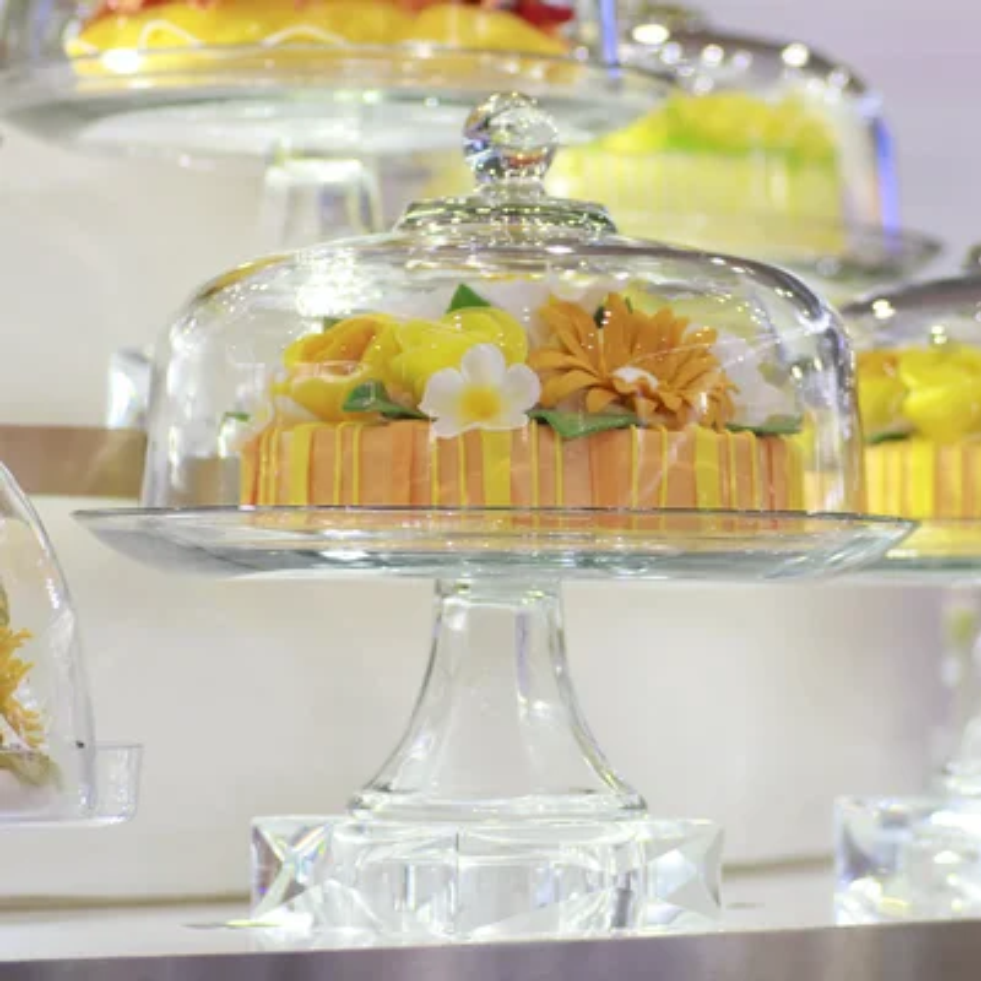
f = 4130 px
If you measured the glass cloche lid at 503,366 with a tape, what would you get along its longest side? Answer in feet. Answer: 0.8 feet
longest dimension the yellow cake at 523,415
Answer in feet. Answer: 0.6 feet
Give an estimate of the overall length of the cake stand plate at 496,538. Answer in feet. Answer: 1.0 feet
